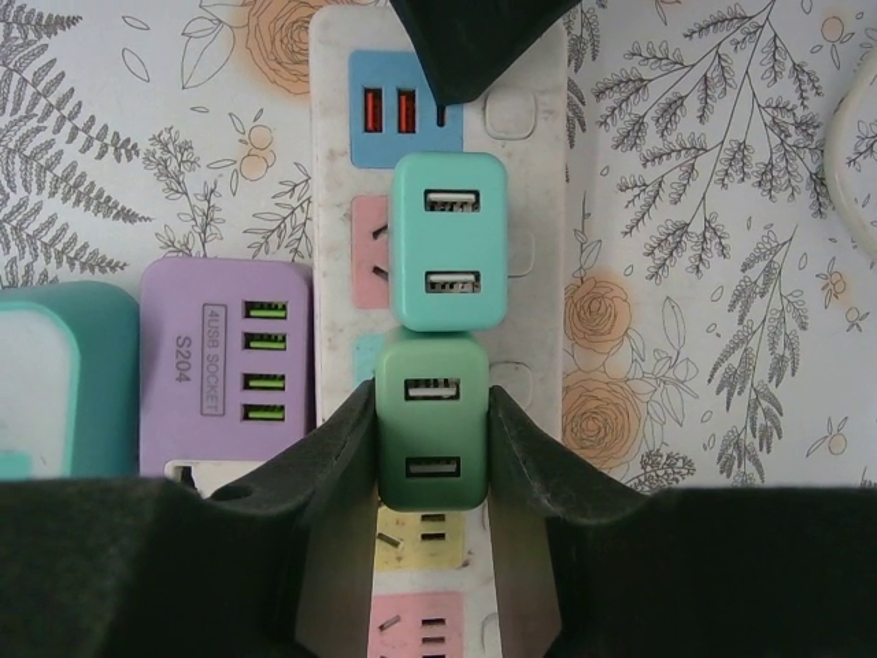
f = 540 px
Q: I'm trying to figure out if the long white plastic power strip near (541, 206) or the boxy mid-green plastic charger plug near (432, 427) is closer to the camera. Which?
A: the boxy mid-green plastic charger plug
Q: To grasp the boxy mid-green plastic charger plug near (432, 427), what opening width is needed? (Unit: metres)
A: approx. 0.025 m
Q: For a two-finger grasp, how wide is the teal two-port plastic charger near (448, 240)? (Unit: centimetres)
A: approx. 2.6 cm
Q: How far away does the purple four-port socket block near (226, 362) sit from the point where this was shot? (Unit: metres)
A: approx. 0.161 m
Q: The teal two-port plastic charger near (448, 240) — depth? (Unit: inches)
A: approx. 4.7 in
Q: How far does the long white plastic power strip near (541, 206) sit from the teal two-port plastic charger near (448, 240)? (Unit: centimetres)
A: approx. 5.8 cm
